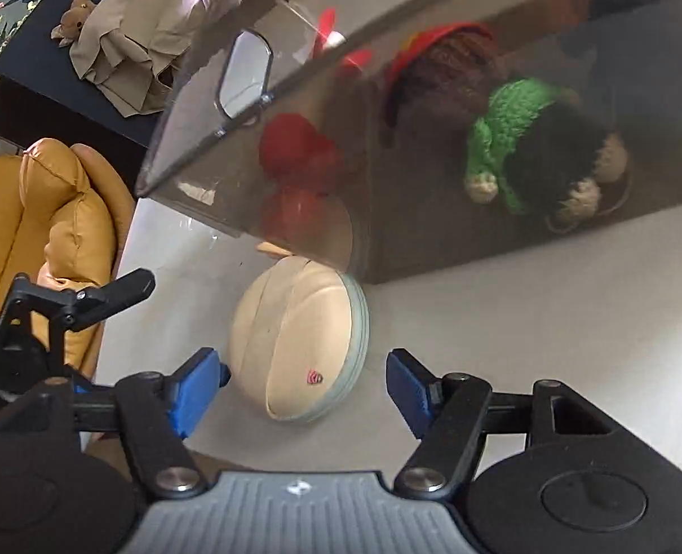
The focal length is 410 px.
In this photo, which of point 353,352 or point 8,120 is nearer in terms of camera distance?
point 353,352

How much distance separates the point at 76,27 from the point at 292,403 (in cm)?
141.4

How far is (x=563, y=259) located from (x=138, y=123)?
4.715 feet

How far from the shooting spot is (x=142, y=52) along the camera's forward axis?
100.3 centimetres

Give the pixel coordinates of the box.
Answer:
(412,115)

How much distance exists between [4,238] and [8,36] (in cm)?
72.6

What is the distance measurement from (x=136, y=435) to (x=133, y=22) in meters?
1.342

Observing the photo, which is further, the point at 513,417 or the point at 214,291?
the point at 214,291

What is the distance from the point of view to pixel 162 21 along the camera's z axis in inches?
40.21

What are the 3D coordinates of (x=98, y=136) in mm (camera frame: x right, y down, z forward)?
(-819, -477, 1197)

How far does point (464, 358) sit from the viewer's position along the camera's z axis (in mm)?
192

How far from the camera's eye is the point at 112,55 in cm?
99.3

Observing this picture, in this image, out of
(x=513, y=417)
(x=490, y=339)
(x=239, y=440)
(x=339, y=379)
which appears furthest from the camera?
(x=239, y=440)

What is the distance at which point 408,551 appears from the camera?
0.146 feet

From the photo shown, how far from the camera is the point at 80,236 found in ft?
2.123

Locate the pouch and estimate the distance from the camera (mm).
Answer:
(299, 346), 239 mm

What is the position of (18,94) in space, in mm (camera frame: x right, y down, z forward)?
(-1026, -583, 954)

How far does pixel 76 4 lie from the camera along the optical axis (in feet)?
3.230

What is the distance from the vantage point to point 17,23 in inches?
36.94
